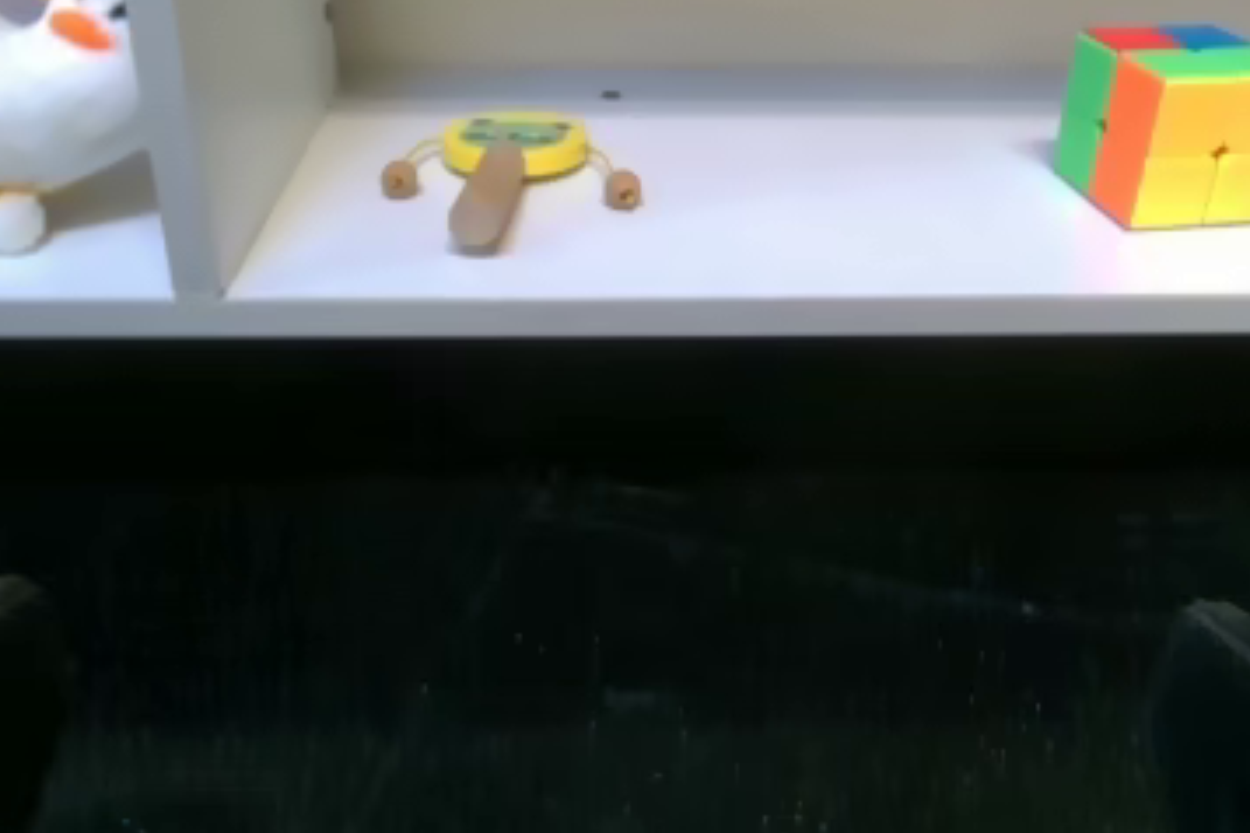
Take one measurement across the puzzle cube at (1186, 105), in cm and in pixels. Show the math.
True size ≈ 6.6 cm
Opposite edges: (1164, 225), (1201, 26)
Size in the image = √((1201 - 1164)² + (225 - 26)²) = 202 px
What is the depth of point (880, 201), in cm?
37.3
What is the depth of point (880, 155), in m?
0.41
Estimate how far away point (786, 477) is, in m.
0.38
